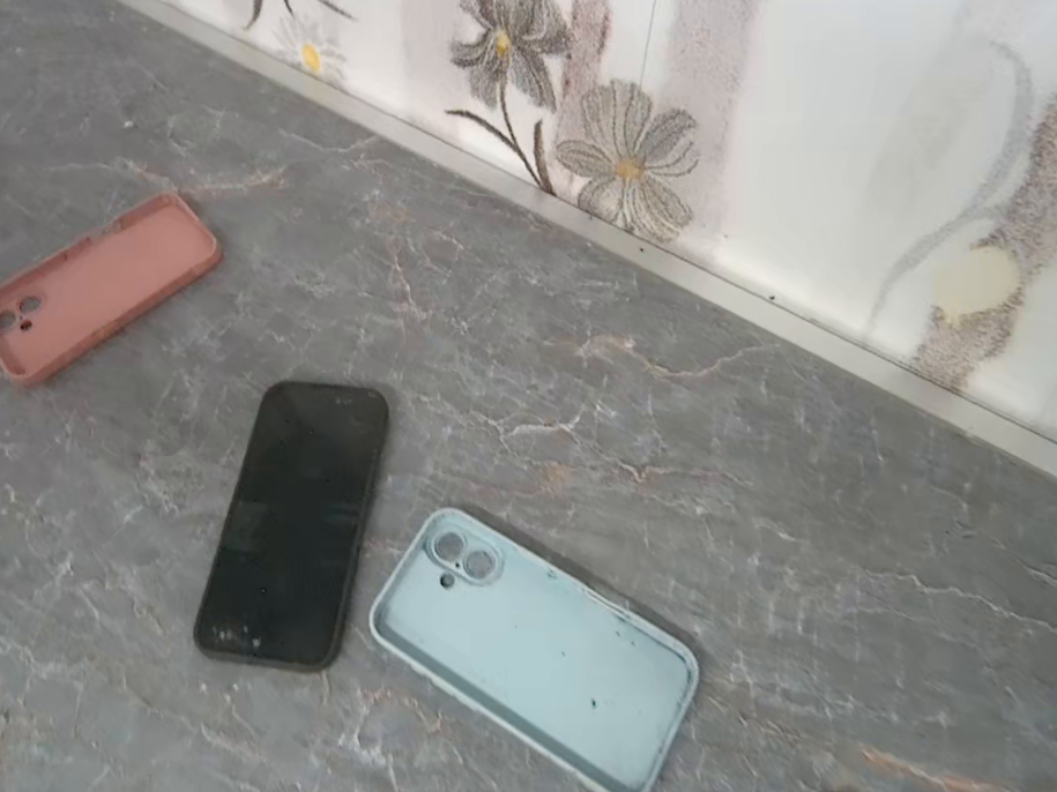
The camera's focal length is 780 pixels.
Sweeping sideways from the photo's centre, which direction gets you to the black phone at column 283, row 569 before you hit the edge, right or left?
left

If this photo were cut into a left photo and a right photo, which one, right or left, would the black phone mostly be missing from?
right

